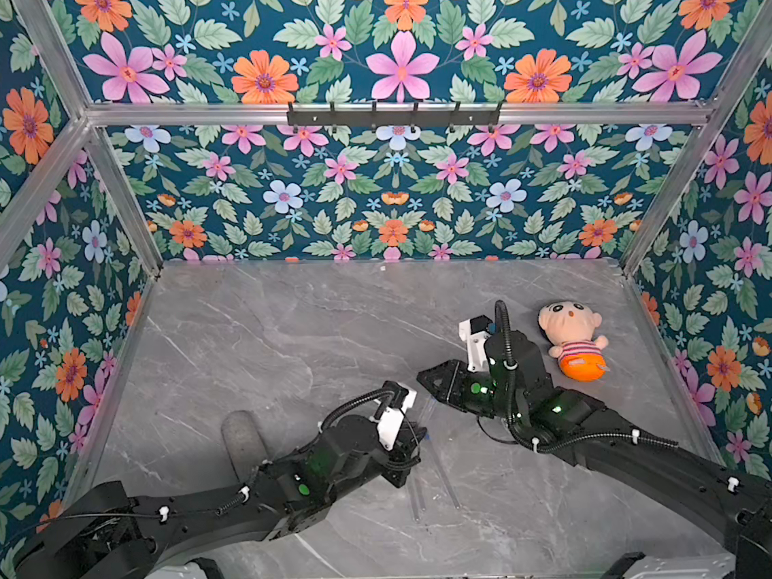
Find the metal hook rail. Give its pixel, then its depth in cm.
(296, 120), 93.7 cm
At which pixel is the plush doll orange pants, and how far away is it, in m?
(579, 366), 0.975 m
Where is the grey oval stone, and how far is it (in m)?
(243, 439), 0.910 m
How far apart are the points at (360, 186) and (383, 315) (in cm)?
29.1
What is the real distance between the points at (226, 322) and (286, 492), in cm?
59.6
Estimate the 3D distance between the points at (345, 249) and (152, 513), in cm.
85.9
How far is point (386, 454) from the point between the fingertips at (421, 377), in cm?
16.2
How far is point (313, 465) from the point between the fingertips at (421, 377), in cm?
25.6
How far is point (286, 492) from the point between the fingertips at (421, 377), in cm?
30.7
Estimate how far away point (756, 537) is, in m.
0.418
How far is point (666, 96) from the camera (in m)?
0.943
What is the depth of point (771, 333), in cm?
85.1
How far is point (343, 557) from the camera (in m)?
0.812
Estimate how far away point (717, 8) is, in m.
0.825
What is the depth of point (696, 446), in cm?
95.3
